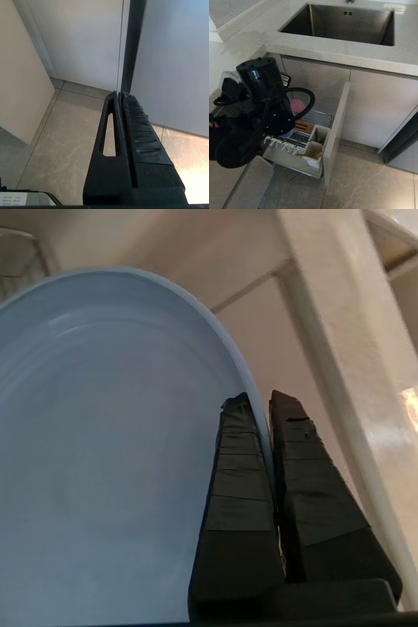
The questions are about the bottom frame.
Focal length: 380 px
the spot at pixel (380, 413) distance from lens ... 12in
the spot at pixel (149, 240) distance from lens ... 14in
the spot at pixel (297, 318) distance from lens ... 13in
the spot at pixel (398, 510) distance from lens ... 12in
the spot at pixel (147, 366) distance from lens ... 6in
the spot at pixel (182, 398) distance from lens ... 6in
